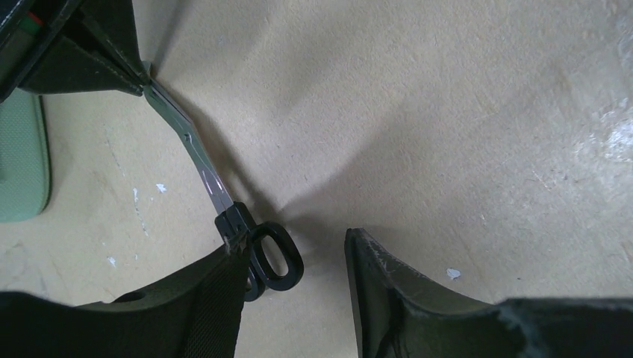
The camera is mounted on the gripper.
please estimate depth for the point at column 387, row 169
(in cm) Return JSON.
Answer:
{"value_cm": 14.5}
How far is the point at column 326, row 118 from me, looking through this camera in cm? Return JSON.
Answer:
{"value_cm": 15.1}
Looking at this photo, what's the depth of the point at column 389, row 198 in cm? Return JSON.
Answer:
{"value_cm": 14.7}
depth check: the point at column 25, row 259 vs the point at column 148, row 241, which is farther
Return JSON.
Answer:
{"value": "point at column 25, row 259"}
I'd like the distance from the camera to the point at column 565, row 144. (in cm) Return JSON.
Answer:
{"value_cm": 12.2}
Tell me the distance from the viewpoint to the point at column 91, row 122. (in cm) Return JSON.
Answer:
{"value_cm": 20.0}
